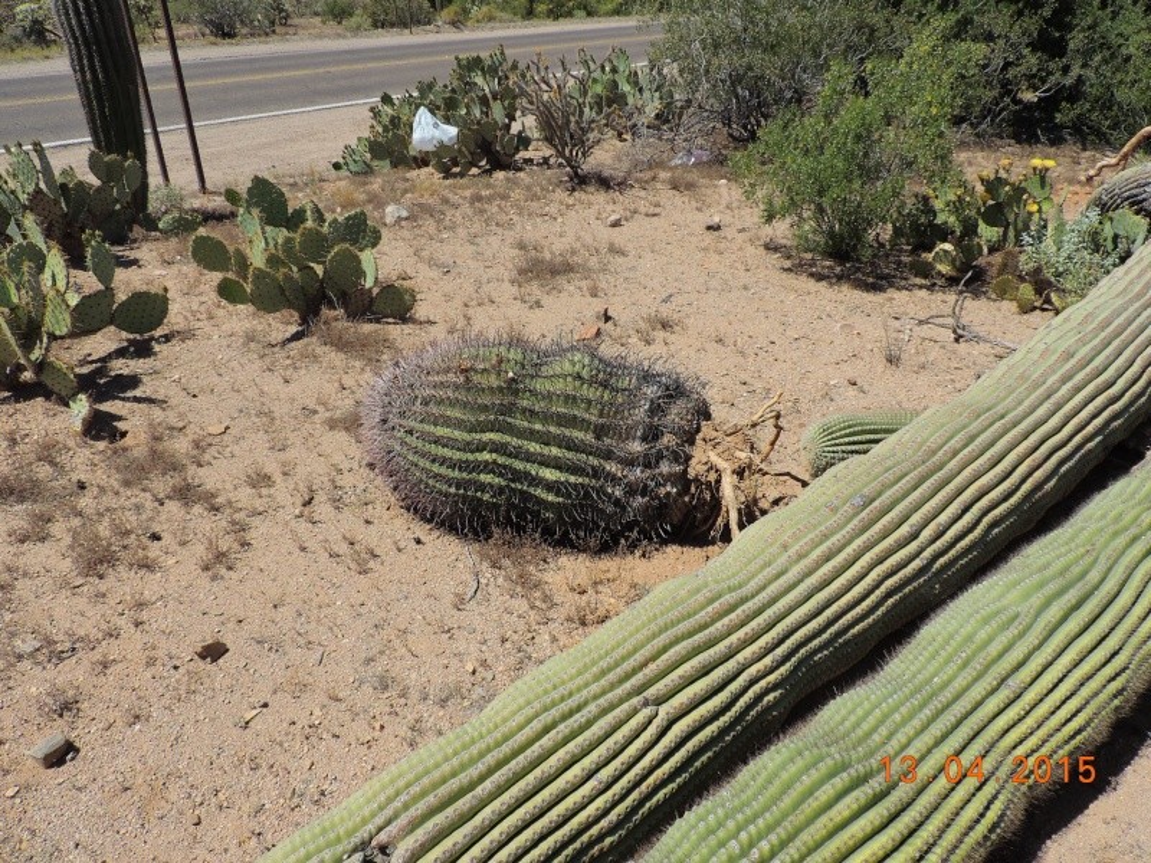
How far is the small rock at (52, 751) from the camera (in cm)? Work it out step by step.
Edge pixels: (37, 764), (70, 738)
True size ≈ 15.1 cm
Size in the image = sqrt((70 - 37)^2 + (764 - 738)^2) = 42 px
Focal length ≈ 890 px
Distance from the camera = focal length * true size / size in the image = 890 * 15.1 / 42 = 320.0 cm
